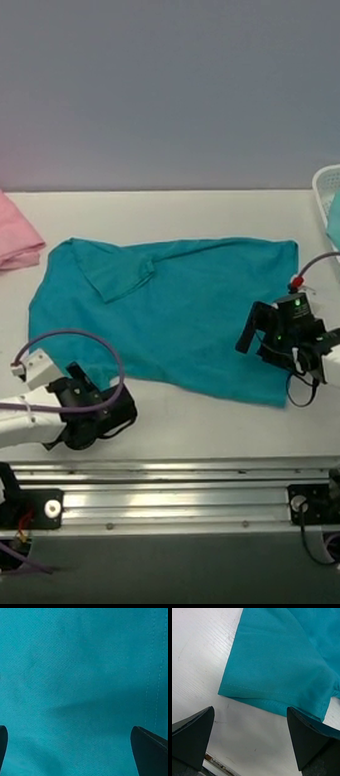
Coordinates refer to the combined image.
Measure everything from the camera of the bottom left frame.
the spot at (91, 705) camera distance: 17.3 centimetres
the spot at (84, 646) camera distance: 16.3 centimetres
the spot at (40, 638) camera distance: 17.1 centimetres
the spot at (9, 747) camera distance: 20.8 centimetres
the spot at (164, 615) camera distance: 14.2 centimetres
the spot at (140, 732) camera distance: 12.9 centimetres
